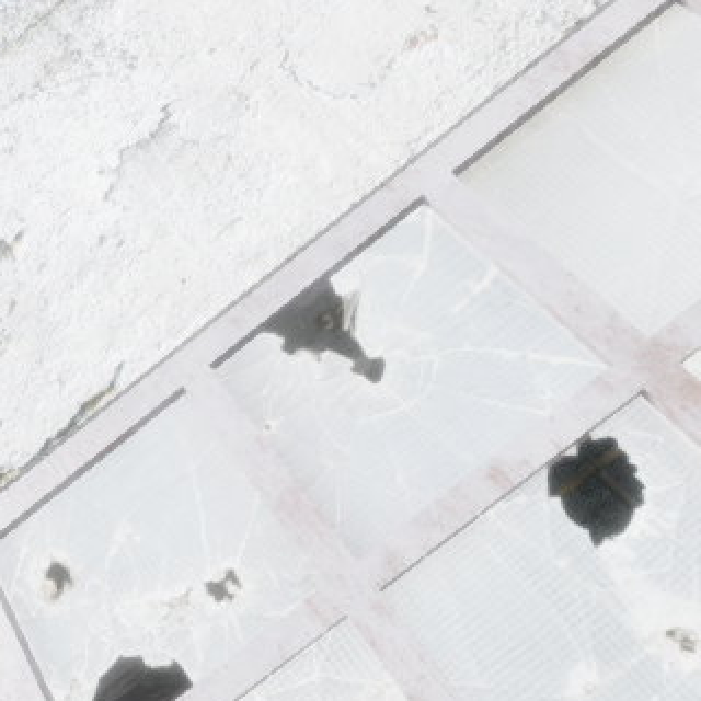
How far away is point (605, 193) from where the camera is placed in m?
9.46

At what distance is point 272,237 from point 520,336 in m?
8.64

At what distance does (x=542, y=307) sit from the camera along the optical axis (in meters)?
2.86

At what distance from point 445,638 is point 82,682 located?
1140 centimetres

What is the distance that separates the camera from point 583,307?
277cm

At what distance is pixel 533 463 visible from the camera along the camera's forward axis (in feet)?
8.35

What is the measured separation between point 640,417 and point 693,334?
1863cm

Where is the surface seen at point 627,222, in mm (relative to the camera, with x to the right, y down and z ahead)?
(3689, -1669, 10623)

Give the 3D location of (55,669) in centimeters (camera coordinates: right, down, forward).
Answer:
(-430, 466, 925)

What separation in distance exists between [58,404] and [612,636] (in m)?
8.76

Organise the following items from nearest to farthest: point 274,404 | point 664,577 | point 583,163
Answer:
point 274,404
point 583,163
point 664,577

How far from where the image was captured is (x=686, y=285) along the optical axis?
14.6 metres

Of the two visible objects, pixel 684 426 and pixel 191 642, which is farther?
pixel 191 642

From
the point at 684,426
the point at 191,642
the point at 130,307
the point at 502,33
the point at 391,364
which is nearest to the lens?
the point at 684,426

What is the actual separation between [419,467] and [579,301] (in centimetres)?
1056

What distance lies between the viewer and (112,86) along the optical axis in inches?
147

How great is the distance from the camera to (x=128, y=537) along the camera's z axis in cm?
785

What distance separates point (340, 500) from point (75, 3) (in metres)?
8.92

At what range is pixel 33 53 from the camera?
4000mm

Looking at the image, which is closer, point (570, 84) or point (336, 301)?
point (570, 84)

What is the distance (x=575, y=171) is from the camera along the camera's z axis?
27.9 feet

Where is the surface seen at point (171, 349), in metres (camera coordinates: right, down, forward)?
(-0.79, 0.00, 2.98)

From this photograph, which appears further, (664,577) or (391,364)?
(664,577)
